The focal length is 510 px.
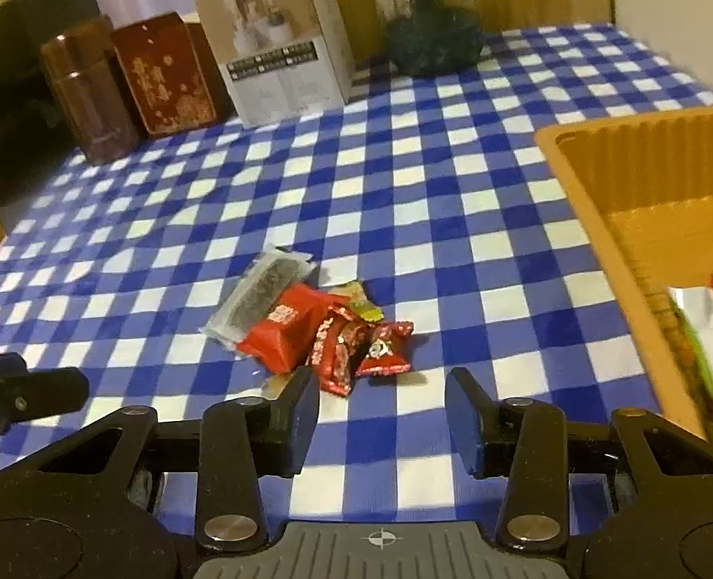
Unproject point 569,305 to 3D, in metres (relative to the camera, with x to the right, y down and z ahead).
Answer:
(0.129, 0.011, 0.295)

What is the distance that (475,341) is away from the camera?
29.6 cm

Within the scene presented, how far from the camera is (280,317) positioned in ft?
1.034

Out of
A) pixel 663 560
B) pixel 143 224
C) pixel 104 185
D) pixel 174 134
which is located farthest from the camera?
pixel 174 134

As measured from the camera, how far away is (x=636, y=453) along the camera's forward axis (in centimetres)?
7.2

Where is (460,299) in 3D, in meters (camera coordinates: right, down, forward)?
(0.066, 0.007, 0.324)

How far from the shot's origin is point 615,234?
1.063 feet

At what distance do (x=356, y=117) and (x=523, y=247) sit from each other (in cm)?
28.7

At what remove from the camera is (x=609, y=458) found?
3.12 inches

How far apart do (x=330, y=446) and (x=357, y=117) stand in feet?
1.282

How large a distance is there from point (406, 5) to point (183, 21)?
26.8cm

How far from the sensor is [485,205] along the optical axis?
386 millimetres

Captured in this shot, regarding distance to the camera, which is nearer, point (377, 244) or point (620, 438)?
point (620, 438)

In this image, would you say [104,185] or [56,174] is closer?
[104,185]

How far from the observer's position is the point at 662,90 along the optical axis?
450mm

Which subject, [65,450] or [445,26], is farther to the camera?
[445,26]

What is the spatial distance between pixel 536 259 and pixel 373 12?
47.7 centimetres

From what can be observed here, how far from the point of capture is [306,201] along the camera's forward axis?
1.482 ft

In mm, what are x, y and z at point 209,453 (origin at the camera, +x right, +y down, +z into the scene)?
(-23, 26, 76)

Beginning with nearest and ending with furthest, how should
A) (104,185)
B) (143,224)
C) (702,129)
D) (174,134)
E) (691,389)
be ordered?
(691,389), (702,129), (143,224), (104,185), (174,134)

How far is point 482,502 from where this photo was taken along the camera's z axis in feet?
0.736

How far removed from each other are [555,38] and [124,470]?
71.6 cm

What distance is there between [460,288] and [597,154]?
5.30 inches
